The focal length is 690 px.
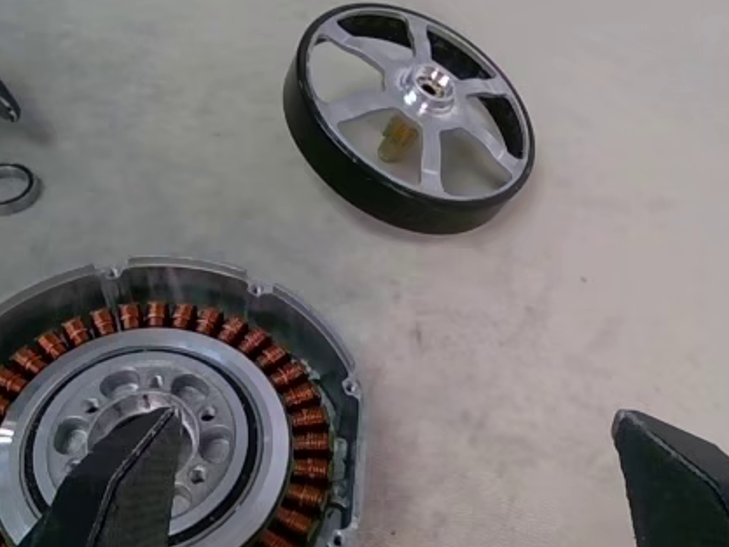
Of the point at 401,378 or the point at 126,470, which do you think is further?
the point at 401,378

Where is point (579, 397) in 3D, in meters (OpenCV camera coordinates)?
(0.057, 0.033, 0.183)

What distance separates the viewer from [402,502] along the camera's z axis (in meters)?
0.15

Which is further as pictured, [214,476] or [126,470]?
[214,476]

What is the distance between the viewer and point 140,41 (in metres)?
0.27

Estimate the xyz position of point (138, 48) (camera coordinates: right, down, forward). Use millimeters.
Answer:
(-86, -86, 267)

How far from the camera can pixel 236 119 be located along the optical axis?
0.24 metres

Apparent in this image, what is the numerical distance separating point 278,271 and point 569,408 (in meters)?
0.09

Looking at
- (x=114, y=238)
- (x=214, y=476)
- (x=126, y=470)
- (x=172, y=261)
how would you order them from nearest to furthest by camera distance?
(x=126, y=470) → (x=214, y=476) → (x=172, y=261) → (x=114, y=238)

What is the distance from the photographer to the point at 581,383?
186mm

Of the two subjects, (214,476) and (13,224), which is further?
(13,224)

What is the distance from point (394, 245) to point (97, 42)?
14.7 centimetres

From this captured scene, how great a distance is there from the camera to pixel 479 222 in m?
0.22

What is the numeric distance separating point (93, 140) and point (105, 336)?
0.10 m

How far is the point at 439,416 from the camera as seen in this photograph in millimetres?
172

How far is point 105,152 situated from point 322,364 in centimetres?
11.7

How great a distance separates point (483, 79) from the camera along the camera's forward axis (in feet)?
0.80

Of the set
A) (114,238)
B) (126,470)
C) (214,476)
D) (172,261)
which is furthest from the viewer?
(114,238)

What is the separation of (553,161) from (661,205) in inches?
1.55

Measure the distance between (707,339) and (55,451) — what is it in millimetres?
177

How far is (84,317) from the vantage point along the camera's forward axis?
15.6 centimetres

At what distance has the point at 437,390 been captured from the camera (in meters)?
0.18

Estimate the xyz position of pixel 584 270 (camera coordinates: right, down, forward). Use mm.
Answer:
(68, -1, 217)
